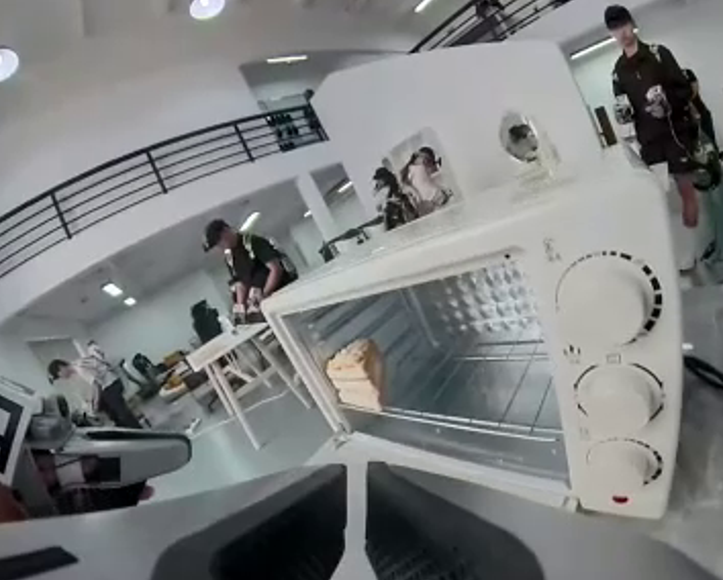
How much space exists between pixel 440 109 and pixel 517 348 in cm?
393.2

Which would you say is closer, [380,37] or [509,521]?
[509,521]

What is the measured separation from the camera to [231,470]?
5.891 ft

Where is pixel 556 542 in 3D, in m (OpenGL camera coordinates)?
(0.169, -0.213, -0.188)

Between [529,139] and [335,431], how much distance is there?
366.6 centimetres

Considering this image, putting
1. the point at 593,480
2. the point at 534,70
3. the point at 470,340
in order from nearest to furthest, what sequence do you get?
the point at 593,480 → the point at 470,340 → the point at 534,70

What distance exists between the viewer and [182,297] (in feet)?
16.518

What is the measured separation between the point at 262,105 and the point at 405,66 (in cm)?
243.8

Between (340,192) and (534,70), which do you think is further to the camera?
(340,192)

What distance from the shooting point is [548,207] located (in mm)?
138

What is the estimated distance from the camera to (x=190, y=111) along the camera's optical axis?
396.8cm

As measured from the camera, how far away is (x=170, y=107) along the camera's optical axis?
3.794 metres

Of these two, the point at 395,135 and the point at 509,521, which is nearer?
the point at 509,521

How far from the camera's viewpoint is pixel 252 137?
452.1cm

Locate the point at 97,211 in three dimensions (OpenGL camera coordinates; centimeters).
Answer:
(-347.3, 109.9, -329.5)

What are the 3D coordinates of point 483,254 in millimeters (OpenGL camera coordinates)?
(70, 21, -171)

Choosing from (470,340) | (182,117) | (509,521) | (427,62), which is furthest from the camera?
(182,117)

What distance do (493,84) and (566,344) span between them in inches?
154.06

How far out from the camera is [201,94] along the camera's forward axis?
404.5cm

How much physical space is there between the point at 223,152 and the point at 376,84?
244.2 centimetres

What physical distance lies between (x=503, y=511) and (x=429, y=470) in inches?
3.74

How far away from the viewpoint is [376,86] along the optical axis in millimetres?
3924

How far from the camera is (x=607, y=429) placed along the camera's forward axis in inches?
5.93
